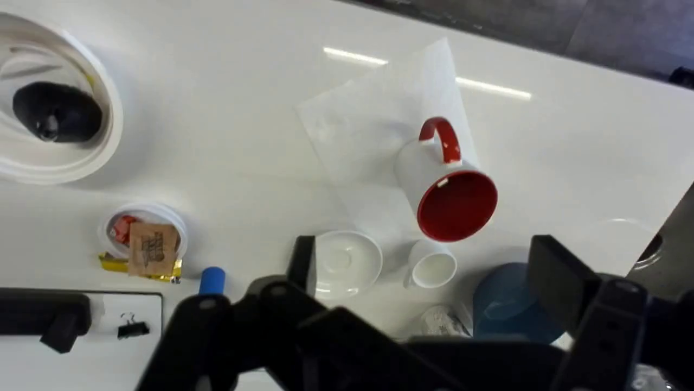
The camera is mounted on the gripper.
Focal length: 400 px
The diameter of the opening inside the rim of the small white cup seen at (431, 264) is 58 mm.
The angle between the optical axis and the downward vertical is 32 degrees.
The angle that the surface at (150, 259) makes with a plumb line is 63 degrees.
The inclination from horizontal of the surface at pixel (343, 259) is 1 degree.
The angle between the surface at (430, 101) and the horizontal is 0 degrees.
